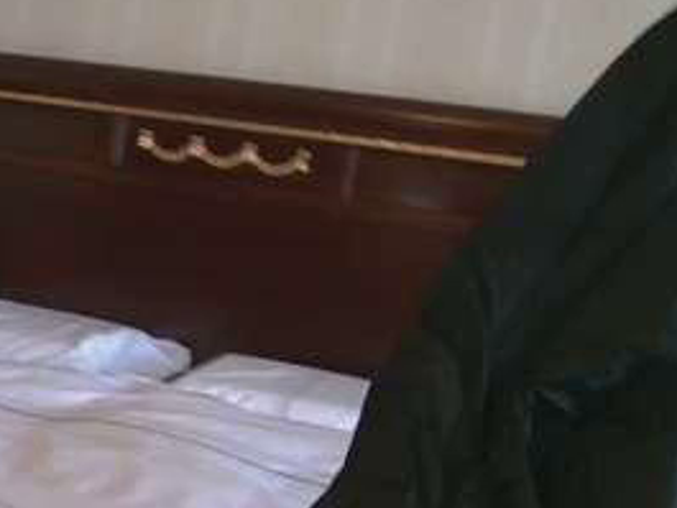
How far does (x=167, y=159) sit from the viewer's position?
6.670ft

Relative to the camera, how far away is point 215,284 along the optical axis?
2.014 metres

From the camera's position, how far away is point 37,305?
2090 mm

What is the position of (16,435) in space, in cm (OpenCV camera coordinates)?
(-34.1, 19.2, 102.3)

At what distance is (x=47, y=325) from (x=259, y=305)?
42.0cm

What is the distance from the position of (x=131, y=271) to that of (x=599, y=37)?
97.4 cm

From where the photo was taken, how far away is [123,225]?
6.735 feet

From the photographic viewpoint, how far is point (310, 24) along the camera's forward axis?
2.038 m

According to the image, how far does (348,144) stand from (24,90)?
0.699m

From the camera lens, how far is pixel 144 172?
2.043m

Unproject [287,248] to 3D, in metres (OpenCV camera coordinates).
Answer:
(-0.103, -0.008, 1.983)

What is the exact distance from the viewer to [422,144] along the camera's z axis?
1.930 m

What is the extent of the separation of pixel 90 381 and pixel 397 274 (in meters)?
0.794

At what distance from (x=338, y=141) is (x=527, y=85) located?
351mm

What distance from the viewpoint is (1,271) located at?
82.92 inches

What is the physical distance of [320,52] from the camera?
2.030 meters

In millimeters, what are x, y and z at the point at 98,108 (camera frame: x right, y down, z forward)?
(-494, -299, 2058)
